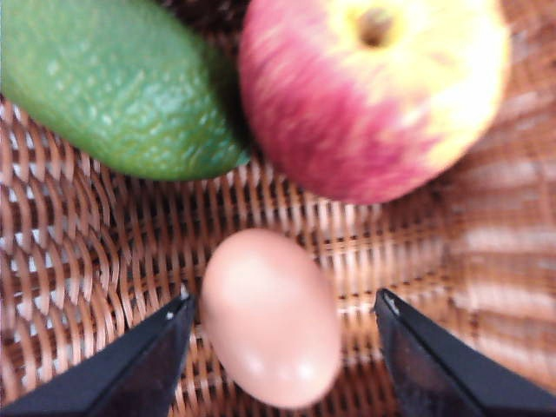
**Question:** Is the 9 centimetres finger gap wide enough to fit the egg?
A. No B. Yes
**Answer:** B

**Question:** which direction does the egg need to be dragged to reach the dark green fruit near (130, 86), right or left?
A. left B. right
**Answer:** A

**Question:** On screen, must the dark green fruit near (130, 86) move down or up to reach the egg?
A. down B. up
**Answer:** A

